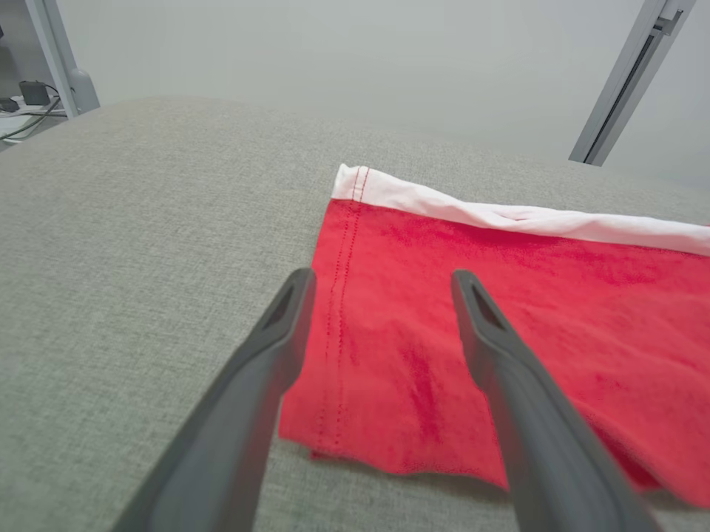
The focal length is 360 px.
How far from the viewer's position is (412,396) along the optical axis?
0.145 metres

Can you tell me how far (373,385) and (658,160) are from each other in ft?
2.394

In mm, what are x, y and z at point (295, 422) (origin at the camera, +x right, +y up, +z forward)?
(-21, -57, 137)

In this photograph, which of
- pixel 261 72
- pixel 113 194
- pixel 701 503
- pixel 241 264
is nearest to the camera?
pixel 701 503

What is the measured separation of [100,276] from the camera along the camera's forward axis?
0.611ft

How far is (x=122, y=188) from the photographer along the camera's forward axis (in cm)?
24.1

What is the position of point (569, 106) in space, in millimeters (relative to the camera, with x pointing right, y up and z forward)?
(360, 271, 562)

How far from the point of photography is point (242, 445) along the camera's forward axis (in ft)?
0.215

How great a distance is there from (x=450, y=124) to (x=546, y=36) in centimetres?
19.9

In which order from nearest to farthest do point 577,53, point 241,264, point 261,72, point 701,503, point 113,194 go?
point 701,503, point 241,264, point 113,194, point 577,53, point 261,72

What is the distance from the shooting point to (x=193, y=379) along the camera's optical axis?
15.0 cm

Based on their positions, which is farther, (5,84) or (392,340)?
(5,84)

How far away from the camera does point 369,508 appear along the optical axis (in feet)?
0.395

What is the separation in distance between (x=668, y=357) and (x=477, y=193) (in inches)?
6.11

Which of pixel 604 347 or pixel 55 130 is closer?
pixel 604 347

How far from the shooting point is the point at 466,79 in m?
0.580

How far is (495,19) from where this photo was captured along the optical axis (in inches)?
20.24

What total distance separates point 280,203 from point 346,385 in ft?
0.433

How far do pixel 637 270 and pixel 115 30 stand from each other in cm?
89.2

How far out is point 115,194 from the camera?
0.779 feet

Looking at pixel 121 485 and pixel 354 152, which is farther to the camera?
pixel 354 152

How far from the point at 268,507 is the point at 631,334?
6.76 inches

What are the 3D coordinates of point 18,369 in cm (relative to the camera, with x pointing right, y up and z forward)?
(-13.2, -4.1, 15.1)
